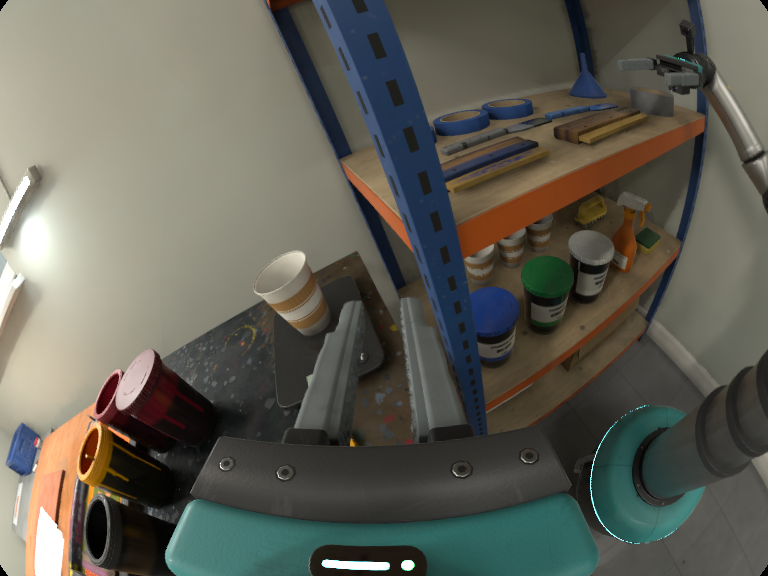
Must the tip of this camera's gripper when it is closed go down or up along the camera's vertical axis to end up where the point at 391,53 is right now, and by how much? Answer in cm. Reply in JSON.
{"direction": "up", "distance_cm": 17.5}

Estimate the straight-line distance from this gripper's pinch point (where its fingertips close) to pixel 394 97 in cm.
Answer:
14.8

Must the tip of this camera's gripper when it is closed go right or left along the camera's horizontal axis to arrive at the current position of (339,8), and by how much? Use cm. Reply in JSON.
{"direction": "left", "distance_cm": 2.8}

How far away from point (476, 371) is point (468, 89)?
2.148ft

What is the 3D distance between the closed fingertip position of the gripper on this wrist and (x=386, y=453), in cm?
11.5

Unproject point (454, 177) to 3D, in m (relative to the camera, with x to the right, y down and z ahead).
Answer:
(0.078, -0.122, 0.293)

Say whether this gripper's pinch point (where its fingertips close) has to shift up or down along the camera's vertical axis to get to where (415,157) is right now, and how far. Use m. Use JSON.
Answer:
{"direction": "up", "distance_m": 0.114}

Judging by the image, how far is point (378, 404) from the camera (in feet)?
1.09

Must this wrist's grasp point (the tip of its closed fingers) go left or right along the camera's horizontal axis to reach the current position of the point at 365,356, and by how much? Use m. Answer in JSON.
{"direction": "left", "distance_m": 0.024}

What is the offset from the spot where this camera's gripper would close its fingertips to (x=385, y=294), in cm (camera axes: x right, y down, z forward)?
(0.5, 0.6, 70.3)

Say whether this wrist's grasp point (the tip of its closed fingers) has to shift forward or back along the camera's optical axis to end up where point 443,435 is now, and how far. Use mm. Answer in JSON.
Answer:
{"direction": "back", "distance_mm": 100}

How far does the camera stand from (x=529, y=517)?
34 millimetres

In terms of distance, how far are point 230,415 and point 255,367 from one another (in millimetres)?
97

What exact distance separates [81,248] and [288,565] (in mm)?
918

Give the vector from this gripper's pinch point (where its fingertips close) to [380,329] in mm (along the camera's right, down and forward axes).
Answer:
(-4, 48, 255)

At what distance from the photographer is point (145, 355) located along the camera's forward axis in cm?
32.2

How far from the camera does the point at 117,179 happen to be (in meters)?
0.42

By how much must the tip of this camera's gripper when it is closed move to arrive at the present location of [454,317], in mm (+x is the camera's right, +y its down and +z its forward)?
(82, 20, 154)

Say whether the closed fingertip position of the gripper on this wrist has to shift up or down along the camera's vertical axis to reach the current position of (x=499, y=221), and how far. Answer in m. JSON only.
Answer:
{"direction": "up", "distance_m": 0.081}

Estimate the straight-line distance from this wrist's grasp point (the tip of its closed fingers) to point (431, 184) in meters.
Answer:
0.12
